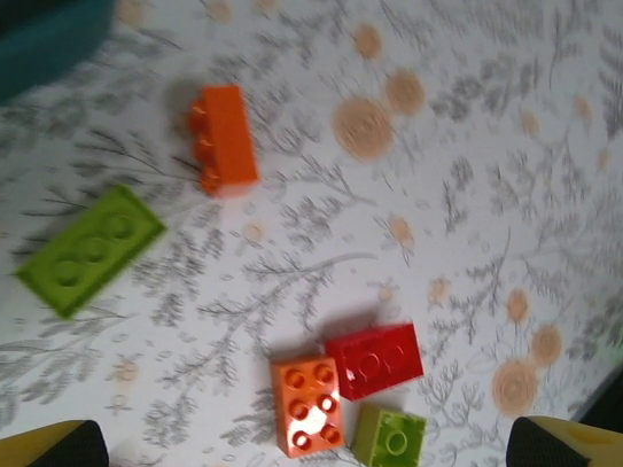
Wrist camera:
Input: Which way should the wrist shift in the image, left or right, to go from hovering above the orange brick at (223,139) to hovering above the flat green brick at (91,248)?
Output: left
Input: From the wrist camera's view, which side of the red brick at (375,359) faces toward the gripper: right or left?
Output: left
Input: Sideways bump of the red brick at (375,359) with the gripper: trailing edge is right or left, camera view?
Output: left
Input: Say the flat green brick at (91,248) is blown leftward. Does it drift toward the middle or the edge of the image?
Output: the edge
